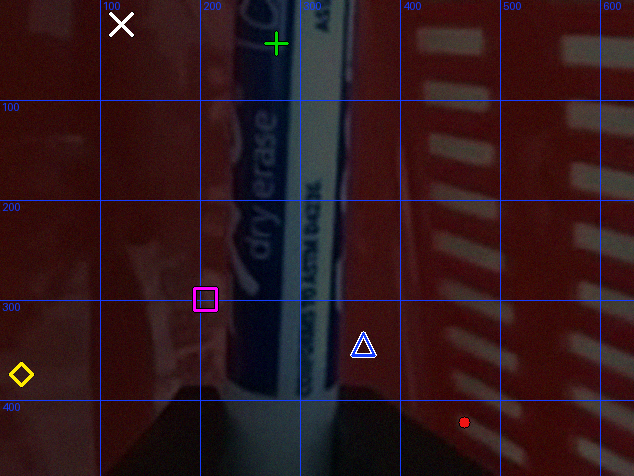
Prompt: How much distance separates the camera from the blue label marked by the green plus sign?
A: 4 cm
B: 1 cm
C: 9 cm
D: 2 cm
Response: C

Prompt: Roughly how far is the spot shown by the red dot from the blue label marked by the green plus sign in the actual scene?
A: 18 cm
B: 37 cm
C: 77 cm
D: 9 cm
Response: D

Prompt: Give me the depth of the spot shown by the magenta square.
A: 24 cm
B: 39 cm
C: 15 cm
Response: C

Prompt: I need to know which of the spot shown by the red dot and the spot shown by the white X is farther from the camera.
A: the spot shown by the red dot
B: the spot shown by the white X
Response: A

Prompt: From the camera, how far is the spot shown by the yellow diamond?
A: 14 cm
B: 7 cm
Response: A

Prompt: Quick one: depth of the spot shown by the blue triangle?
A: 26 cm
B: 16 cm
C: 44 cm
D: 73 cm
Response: B

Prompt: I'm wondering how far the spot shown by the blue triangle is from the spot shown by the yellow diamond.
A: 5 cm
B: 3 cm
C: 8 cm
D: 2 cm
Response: A

